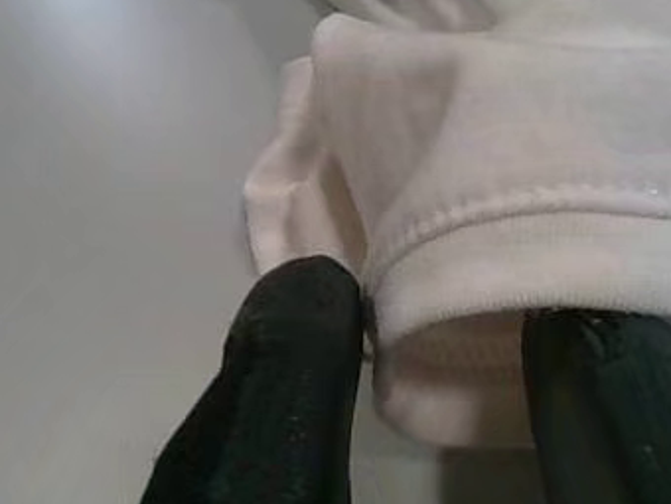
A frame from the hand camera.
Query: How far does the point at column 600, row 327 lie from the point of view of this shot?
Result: 7.2 cm
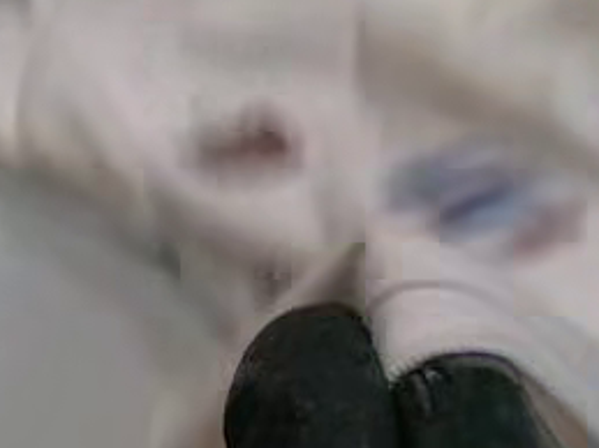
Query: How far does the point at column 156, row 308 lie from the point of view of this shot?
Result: 27.0 cm
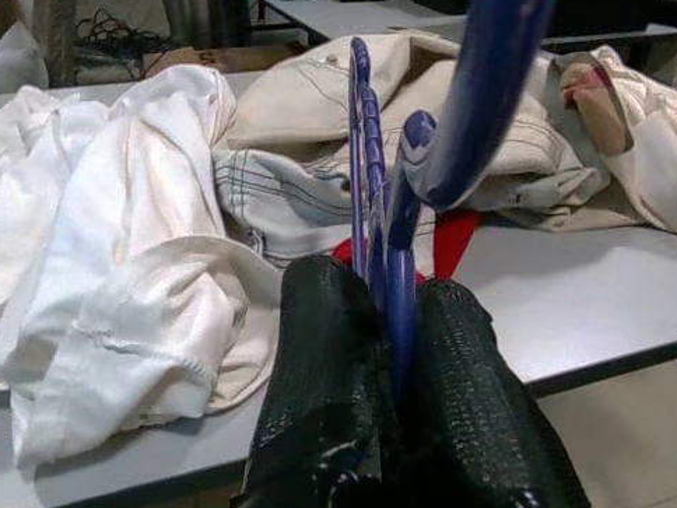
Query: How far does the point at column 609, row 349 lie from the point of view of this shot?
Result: 33.8 cm
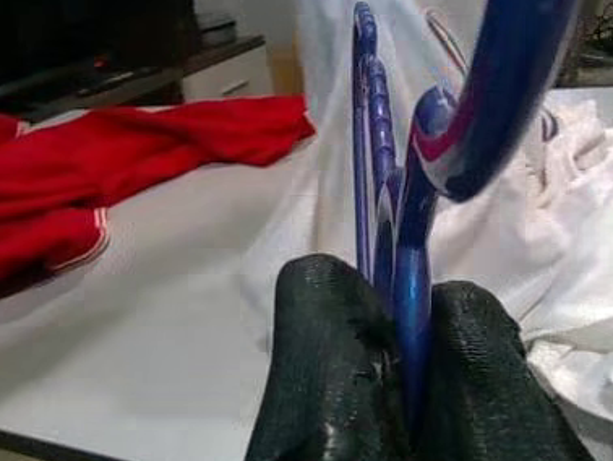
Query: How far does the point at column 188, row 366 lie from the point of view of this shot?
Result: 37.4 cm
